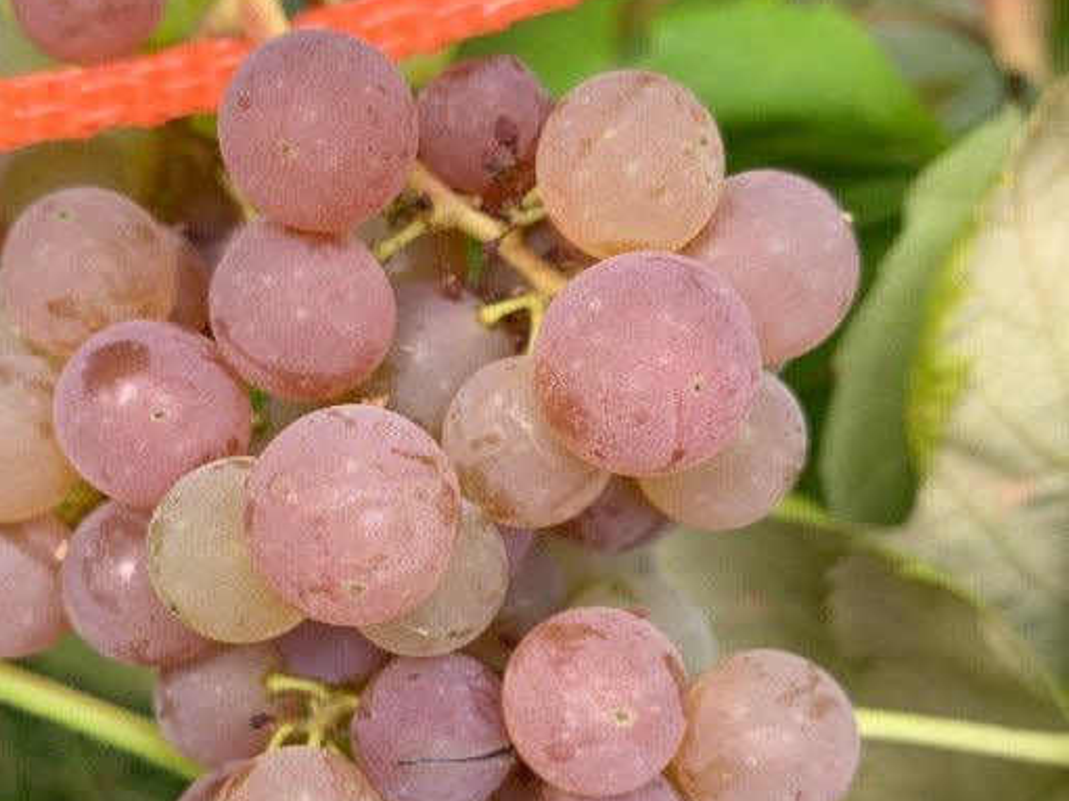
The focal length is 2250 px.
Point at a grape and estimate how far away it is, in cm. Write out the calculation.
Pixel: (645, 364)
Edge pixels: (538, 404), (749, 325)
Apparent size = sqrt((749 - 538)**2 + (404 - 325)**2) = 225 px
Actual size ~ 1.9 cm
Distance = focal length * actual size / apparent size = 2250 * 1.9 / 225 = 19.0 cm
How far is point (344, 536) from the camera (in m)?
0.182
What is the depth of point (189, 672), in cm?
21.0
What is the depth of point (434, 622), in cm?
19.6
